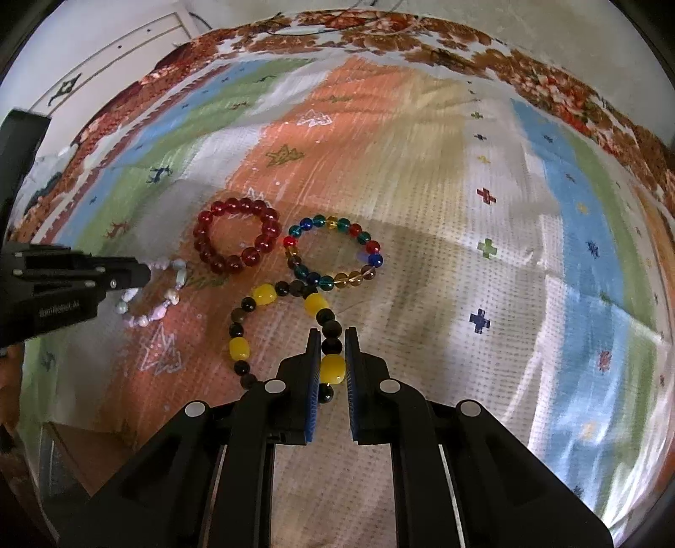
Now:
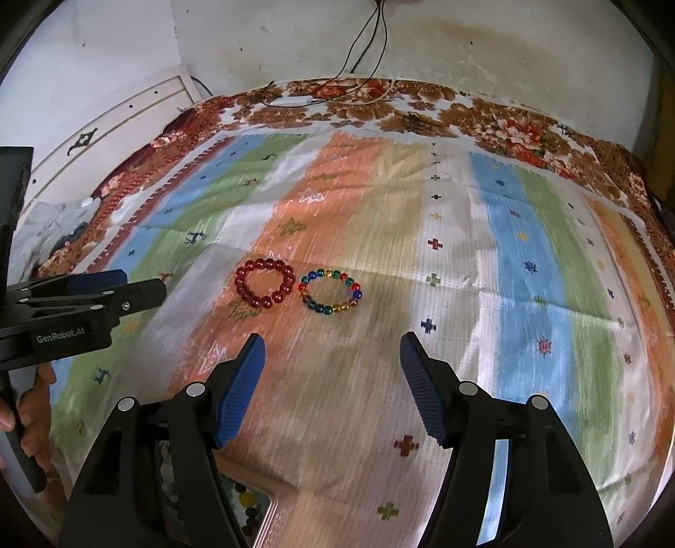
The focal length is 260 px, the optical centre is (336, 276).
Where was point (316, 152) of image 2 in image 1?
[325, 74]
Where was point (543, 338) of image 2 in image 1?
[605, 349]
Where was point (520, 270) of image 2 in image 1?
[584, 252]
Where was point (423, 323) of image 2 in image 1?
[473, 317]
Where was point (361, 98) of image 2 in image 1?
[382, 30]
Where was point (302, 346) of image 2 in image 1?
[282, 343]
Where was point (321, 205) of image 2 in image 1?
[327, 129]
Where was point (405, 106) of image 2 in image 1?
[433, 42]
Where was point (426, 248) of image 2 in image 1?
[476, 200]
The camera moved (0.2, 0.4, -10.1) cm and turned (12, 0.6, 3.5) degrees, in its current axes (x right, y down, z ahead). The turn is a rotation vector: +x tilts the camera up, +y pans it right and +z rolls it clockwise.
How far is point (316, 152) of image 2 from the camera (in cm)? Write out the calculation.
Match in image 1: (325, 74)
Lens distortion: too large to triangulate
Depth ≈ 48.0 cm
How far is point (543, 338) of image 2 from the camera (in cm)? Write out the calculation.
Match in image 1: (605, 349)
Lens distortion: too large to triangulate
Depth ≈ 20.9 cm
